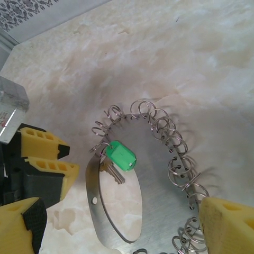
What's the camera depth reading for the spot at 227,241, in cm?
7.1
How far are the spot at 231,107 and the spot at 227,241 from each other, in cm?
15.9
Please determine whether the spot at 86,121 is closer to the camera than the spot at 252,227.
no
Is the spot at 16,34 located more distant from the camera compared to the spot at 231,107?
yes
How far apart, point to point, are the spot at 252,227 and the spot at 86,121, in cm?
26.8
If I'm looking through this camera, how far away is the spot at 15,137, in cm?
21.2
Need depth of the spot at 55,246 from the camera. [cm]
24.2
